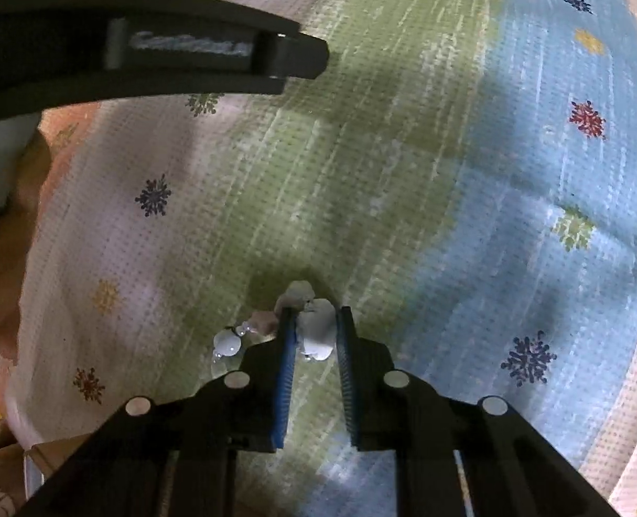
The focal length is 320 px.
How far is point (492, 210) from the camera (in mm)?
115

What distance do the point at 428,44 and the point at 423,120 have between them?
48mm

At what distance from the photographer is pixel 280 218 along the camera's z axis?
0.440 feet

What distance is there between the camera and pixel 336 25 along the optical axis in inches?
5.58

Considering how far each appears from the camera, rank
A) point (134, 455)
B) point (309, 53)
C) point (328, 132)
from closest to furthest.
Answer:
point (134, 455), point (309, 53), point (328, 132)

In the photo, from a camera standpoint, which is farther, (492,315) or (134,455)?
(492,315)

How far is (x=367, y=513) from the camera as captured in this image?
0.109 m

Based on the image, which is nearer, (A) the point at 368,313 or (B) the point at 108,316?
(A) the point at 368,313

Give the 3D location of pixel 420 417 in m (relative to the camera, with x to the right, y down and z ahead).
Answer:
(0.023, 0.036, 0.064)

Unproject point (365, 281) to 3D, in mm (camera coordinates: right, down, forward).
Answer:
(18, 9, 124)

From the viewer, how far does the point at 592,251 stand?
0.335ft

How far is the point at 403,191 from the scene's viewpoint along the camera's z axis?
4.90 inches

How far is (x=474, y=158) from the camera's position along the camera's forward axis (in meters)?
0.119

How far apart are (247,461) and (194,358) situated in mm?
54

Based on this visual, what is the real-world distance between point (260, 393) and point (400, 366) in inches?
2.41

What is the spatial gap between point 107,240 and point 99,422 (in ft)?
0.357

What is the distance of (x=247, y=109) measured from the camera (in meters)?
0.144

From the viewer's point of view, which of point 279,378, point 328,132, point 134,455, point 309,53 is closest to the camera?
point 134,455

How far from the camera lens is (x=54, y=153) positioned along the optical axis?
7.00 inches

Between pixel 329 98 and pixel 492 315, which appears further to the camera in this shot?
pixel 329 98

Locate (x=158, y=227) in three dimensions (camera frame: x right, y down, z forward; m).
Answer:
(-0.080, -0.015, 0.146)

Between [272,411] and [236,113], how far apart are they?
0.445 feet

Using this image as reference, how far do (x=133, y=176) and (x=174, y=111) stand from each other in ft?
0.143
